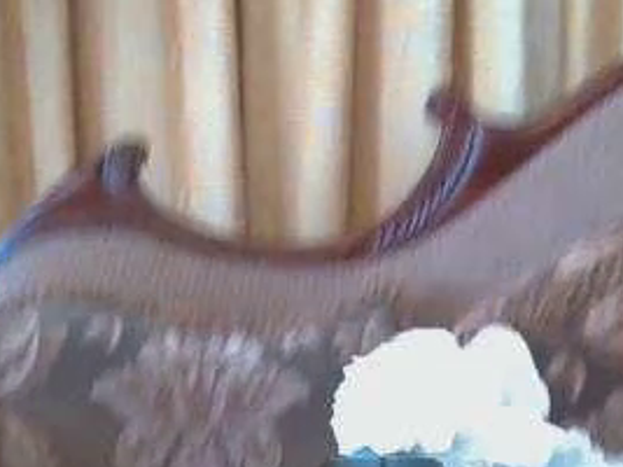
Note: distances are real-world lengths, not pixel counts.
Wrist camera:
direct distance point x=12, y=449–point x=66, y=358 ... 0.16 m.
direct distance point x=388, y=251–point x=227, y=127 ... 0.68 m.
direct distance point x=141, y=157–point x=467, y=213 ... 0.59 m.
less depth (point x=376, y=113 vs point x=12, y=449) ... Point x=12, y=449.
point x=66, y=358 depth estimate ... 1.38 m.
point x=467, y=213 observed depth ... 1.54 m.
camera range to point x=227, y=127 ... 2.10 m.
